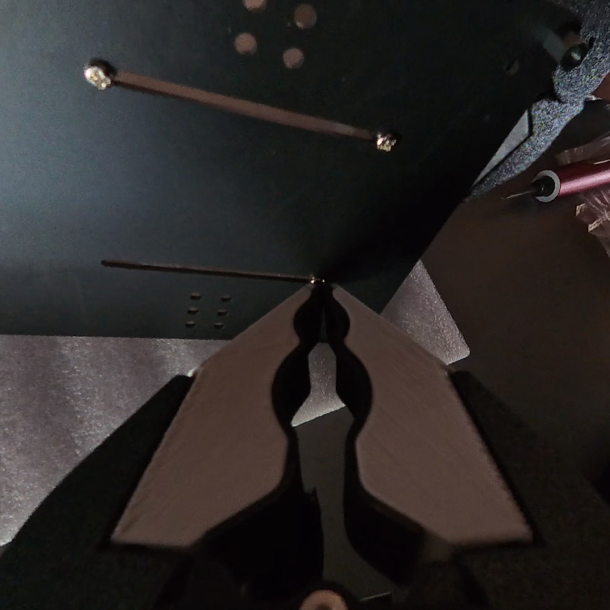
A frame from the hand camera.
distance camera pixel [220, 95]
Use cm. Tell me briefly. Close to 9.9 centimetres.
Which is farther from the spot the photo was taken from, pixel [477, 288] or pixel [526, 473]? Tell me briefly. Pixel [477, 288] sits farther back.
What is the distance between pixel [96, 467] and pixel [164, 557], measured point to point (cm)? Tell me briefly. The distance is about 2.2 centimetres.
Which is closer: pixel [21, 415], pixel [96, 467]? Tell me briefly. Pixel [96, 467], I think.
Is pixel [90, 68] in excess of 6 centimetres from the lens? Yes.
What's the z-distance of pixel [164, 557] from the camera (cm)? Tell me briefly. Roughly 6.1 centimetres from the viewpoint.
